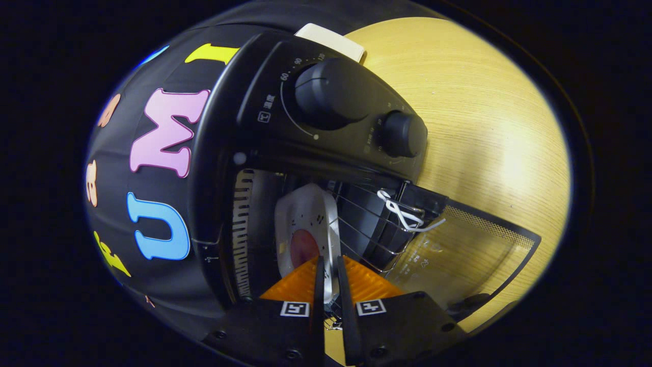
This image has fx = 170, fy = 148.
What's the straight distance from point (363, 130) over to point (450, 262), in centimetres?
16.8 centimetres.
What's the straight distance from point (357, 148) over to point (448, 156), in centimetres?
12.6 centimetres.
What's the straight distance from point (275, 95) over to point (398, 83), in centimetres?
24.2 centimetres.
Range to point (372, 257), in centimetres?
17.7 centimetres.
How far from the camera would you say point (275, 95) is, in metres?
0.057 metres.
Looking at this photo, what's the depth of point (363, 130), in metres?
0.090 metres.
